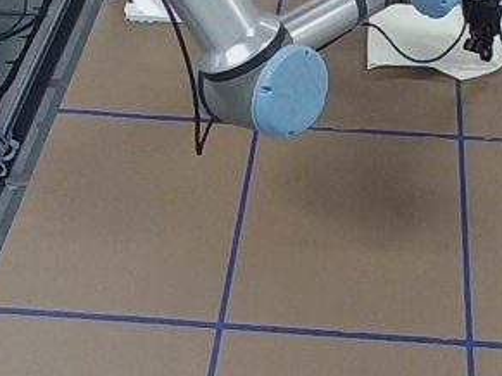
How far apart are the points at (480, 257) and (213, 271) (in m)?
0.456
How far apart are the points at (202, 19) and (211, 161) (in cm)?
52.4
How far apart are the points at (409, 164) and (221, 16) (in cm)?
58.0
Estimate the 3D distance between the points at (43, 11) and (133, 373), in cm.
189.4
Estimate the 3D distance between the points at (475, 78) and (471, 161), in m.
0.206
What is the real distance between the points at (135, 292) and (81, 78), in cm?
50.2
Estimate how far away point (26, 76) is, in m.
2.297
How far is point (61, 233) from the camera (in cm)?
111.8
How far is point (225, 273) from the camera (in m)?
1.079
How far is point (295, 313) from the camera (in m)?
1.036
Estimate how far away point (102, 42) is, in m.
1.379
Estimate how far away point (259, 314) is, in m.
1.034
